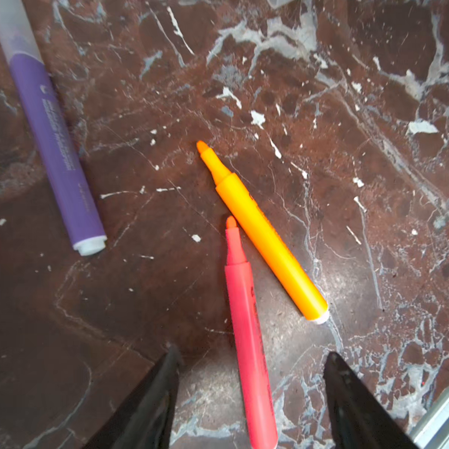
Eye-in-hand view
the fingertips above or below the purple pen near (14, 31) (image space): below
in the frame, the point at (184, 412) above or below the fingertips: below
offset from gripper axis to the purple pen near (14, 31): 122 mm to the left; 112 mm up
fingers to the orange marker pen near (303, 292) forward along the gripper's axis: 52 mm
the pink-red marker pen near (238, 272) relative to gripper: 7 mm to the left; 1 mm up; 52 mm forward
